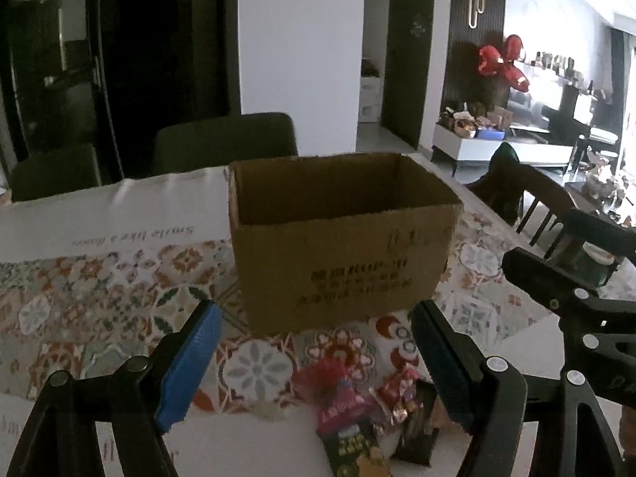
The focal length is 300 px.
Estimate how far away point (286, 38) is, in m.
1.20
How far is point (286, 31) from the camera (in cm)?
117.9
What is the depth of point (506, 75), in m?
2.03
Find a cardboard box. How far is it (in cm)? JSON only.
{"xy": [337, 239], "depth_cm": 26.5}
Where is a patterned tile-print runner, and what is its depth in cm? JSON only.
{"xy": [81, 315], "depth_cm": 31.9}
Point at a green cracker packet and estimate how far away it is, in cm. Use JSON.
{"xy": [359, 465], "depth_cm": 19.9}
